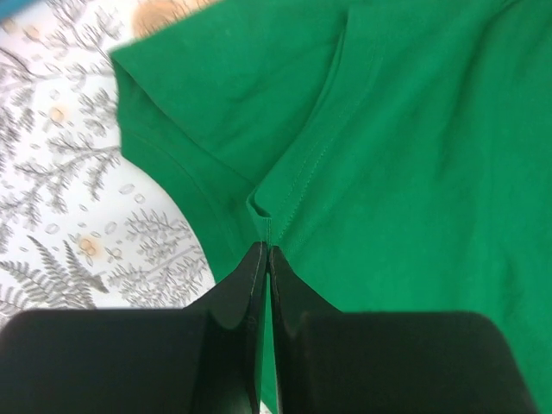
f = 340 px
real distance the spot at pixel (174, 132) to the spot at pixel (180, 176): 30 mm
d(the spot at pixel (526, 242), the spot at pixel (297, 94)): 182 mm
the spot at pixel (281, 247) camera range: 232 mm
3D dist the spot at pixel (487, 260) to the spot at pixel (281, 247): 140 mm
